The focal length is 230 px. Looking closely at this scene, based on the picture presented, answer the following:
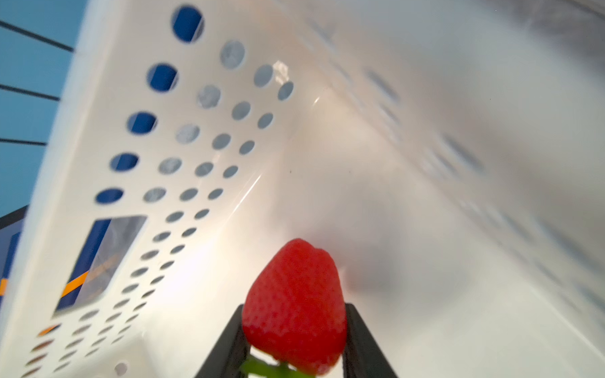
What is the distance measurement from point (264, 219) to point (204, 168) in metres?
0.045

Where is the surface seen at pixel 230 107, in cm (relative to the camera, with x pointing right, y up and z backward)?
(-2.6, 2.8, -8.1)

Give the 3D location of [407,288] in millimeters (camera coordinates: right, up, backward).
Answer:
(46, -41, -100)

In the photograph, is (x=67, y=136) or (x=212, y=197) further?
(x=212, y=197)

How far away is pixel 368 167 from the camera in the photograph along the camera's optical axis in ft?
0.338

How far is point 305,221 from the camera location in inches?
4.61

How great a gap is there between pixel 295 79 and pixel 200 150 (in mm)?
46

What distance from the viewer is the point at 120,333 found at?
158 mm

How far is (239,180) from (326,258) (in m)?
0.059

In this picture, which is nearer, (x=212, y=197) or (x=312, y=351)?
(x=312, y=351)

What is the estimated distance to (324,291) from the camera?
0.263 ft

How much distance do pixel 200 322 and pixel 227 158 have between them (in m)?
0.120

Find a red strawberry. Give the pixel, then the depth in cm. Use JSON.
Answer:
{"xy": [295, 290], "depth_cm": 7.7}

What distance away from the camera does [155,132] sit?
0.232ft

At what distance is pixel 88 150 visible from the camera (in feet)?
0.204

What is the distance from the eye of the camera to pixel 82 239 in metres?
0.081

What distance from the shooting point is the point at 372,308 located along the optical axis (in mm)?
107
